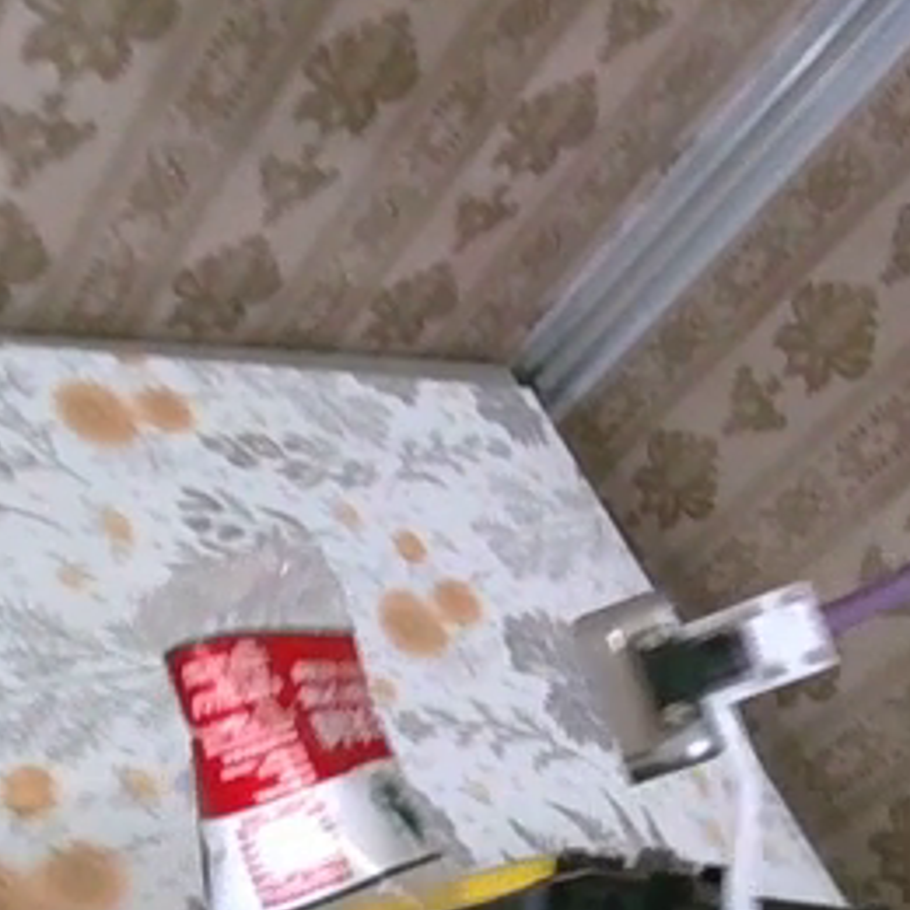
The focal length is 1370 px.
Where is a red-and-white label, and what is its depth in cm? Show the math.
Location: (306, 803)
Endpoints: (280, 636), (324, 902)
Apparent span = sqrt((324 - 280)**2 + (902 - 636)**2) = 270 px
Physical span ~ 6.2 cm
Distance from the camera = focal length * physical span / apparent span = 1370 * 6.2 / 270 = 31.5 cm
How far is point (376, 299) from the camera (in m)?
0.794
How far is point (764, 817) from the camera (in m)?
0.768
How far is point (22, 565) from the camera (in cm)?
55.6
